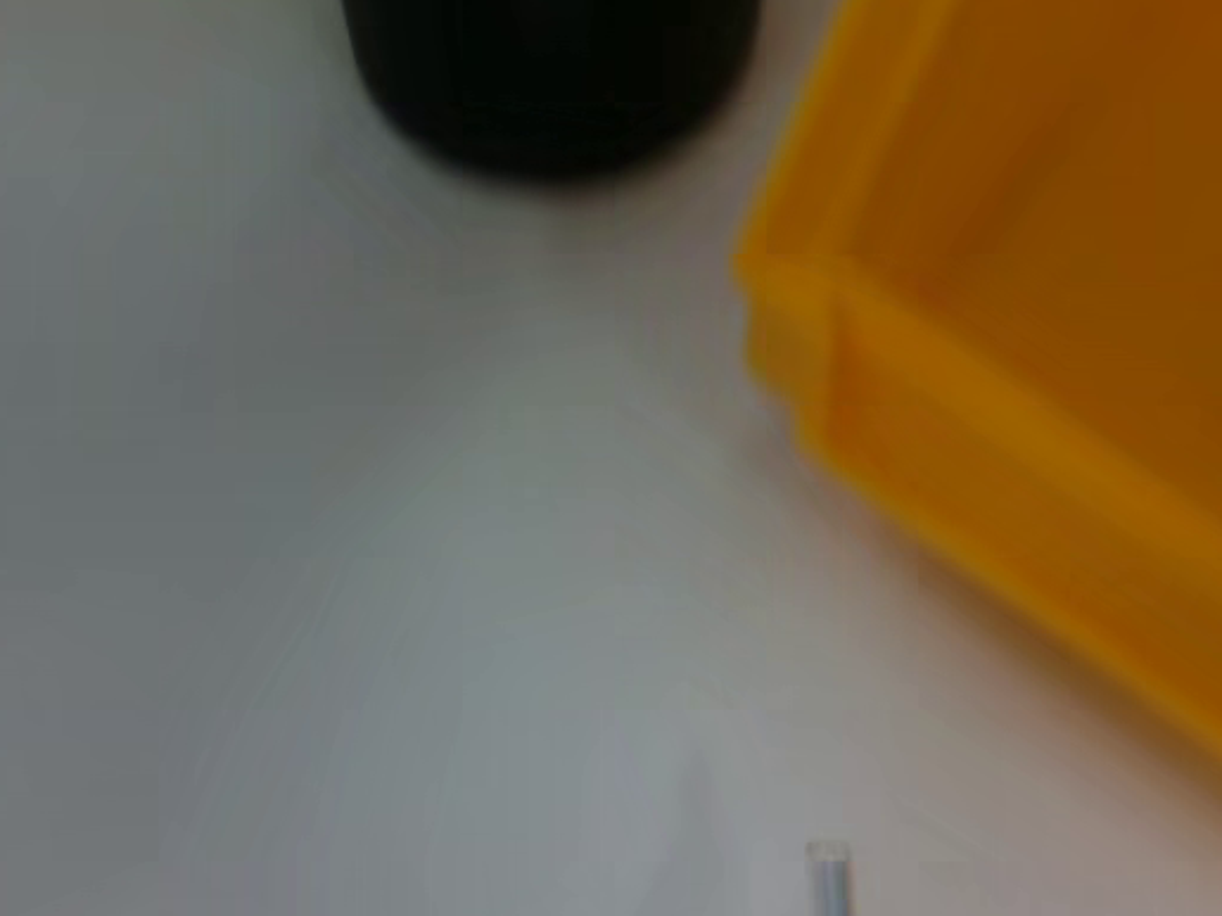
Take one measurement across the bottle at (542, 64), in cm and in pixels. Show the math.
True size ≈ 7.1 cm
Endpoints: (359, 64), (741, 64)
Size in pixels = 741 - 359 = 382 px
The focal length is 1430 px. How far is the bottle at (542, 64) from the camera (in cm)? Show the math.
Depth = focal length · true size / size in pixels = 1430 · 7.1 / 382 = 26.6 cm
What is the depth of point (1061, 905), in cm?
22.0
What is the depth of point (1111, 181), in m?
0.259
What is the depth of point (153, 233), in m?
0.276
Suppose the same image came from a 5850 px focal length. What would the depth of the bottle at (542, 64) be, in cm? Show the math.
Depth = focal length · true size / size in pixels = 5850 · 7.1 / 382 = 108.7 cm
